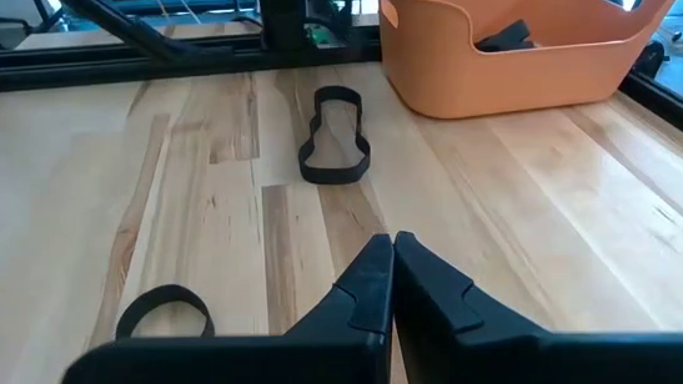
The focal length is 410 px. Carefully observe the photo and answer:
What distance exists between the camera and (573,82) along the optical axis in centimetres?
38.7

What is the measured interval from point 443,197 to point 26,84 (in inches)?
18.61

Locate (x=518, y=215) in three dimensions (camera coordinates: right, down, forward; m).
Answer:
(0.134, 0.017, 0.301)

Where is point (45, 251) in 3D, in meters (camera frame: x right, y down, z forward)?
(-0.201, 0.040, 0.283)

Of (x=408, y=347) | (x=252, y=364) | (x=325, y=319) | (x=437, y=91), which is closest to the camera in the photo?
(x=252, y=364)

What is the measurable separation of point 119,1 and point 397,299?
802 mm

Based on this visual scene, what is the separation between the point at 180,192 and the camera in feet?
1.070

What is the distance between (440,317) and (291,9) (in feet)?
1.540

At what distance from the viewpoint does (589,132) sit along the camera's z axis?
381 millimetres

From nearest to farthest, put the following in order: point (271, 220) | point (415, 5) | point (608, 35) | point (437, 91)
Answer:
point (271, 220), point (415, 5), point (437, 91), point (608, 35)

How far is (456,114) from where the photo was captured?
1.277 feet

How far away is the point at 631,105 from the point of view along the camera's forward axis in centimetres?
41.9

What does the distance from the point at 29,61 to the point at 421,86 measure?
0.458 m

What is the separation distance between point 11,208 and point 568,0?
23.83 inches

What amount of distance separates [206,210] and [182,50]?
0.251 meters

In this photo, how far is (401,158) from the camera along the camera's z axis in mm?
356

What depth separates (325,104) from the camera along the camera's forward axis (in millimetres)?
431

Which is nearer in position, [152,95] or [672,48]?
[152,95]

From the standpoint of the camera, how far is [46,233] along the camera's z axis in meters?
0.295

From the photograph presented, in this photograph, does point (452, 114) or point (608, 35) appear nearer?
point (452, 114)

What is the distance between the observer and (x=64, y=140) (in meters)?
0.386

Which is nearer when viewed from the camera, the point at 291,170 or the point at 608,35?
the point at 291,170

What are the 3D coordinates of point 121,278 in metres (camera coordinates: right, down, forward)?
(-0.140, 0.055, 0.264)
